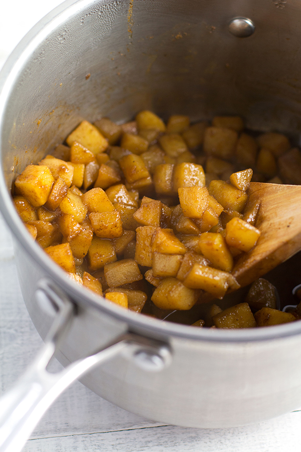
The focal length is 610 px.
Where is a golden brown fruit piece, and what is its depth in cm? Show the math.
Position in the image: (174, 295)
Endpoints: (153, 292), (197, 298)
Apparent size = sqrt((197 - 153)^2 + (298 - 292)^2) = 44 px
Actual size ≈ 2.4 cm
Depth = focal length * actual size / apparent size = 610 * 2.4 / 44 = 33.3 cm
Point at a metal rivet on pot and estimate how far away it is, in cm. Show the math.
Position in the image: (149, 360)
Endpoints: (134, 355), (165, 366)
Apparent size = sqrt((165 - 134)^2 + (366 - 355)^2) = 33 px
Actual size ≈ 1.3 cm
Depth = focal length * actual size / apparent size = 610 * 1.3 / 33 = 24.0 cm
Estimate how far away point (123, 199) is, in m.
0.382
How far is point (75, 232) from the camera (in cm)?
34.2
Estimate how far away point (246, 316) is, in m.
0.335
